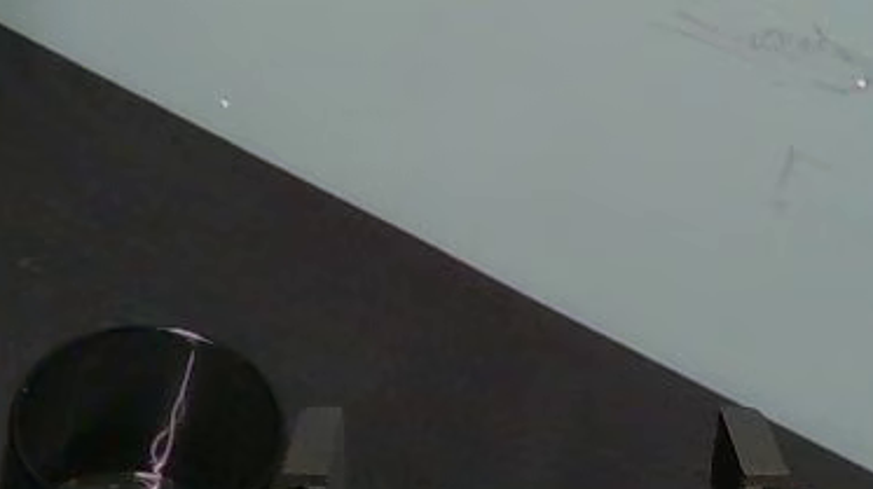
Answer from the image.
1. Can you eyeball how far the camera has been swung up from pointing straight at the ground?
around 58°
